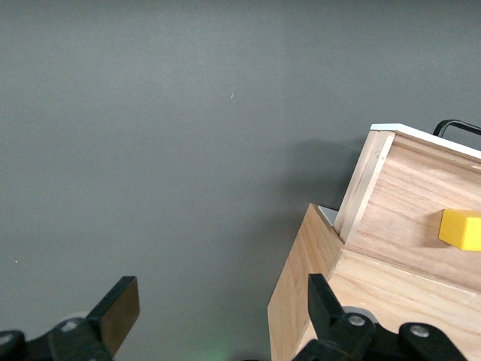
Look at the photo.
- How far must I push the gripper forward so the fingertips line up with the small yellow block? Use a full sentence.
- The gripper's remaining advance to be level with the small yellow block is 25.7 centimetres.
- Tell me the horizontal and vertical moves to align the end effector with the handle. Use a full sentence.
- To face the handle head-on, the hand should translate 29.1 centimetres to the right and 12.0 centimetres up.
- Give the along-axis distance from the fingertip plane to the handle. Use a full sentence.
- Ignoring sideways offset, the handle is ahead of the fingertips along the gripper's pointing direction by 25.6 centimetres.
